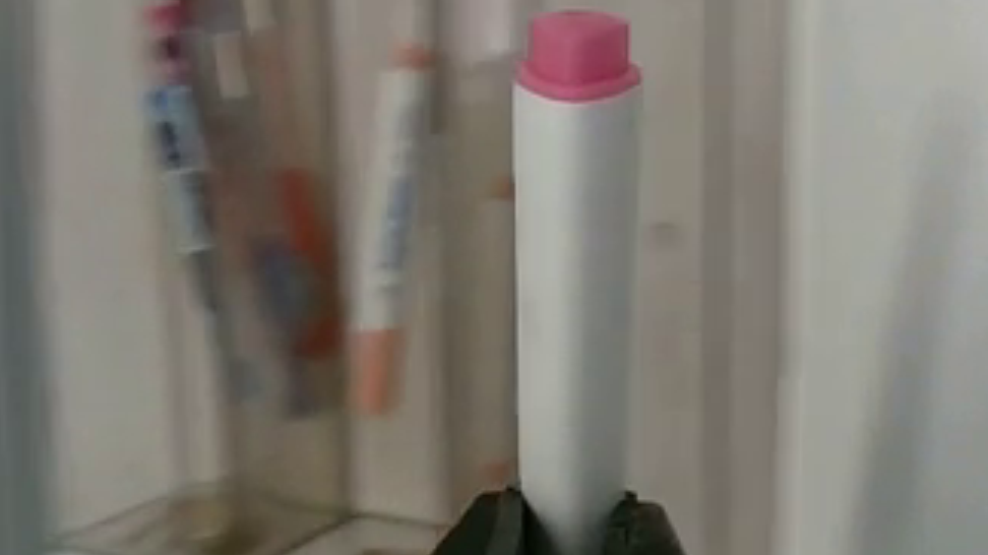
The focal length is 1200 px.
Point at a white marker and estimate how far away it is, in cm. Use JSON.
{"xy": [577, 96], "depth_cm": 11.7}
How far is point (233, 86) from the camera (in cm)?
40.5
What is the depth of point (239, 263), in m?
0.42
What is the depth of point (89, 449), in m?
0.49
